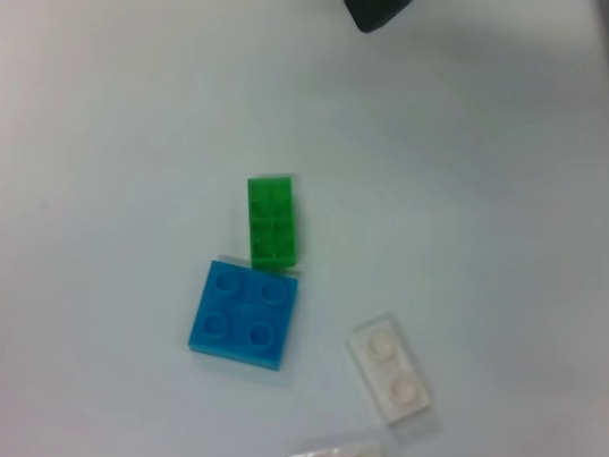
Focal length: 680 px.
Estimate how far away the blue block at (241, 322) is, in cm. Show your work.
Actual span ≈ 3.1 cm
Edge pixels: (233, 359), (254, 270)
Span in pixels = sqrt((254 - 233)^2 + (359 - 270)^2) = 91 px
Distance = focal length * actual span / span in pixels = 680 * 3.1 / 91 = 23.2 cm
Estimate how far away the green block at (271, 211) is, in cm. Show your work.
Actual span ≈ 3.4 cm
Edge pixels: (270, 177), (273, 268)
Span in pixels = sqrt((273 - 270)^2 + (268 - 177)^2) = 91 px
Distance = focal length * actual span / span in pixels = 680 * 3.4 / 91 = 25.4 cm
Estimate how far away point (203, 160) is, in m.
0.259
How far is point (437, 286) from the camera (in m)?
0.243
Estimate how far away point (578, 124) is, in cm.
26.6
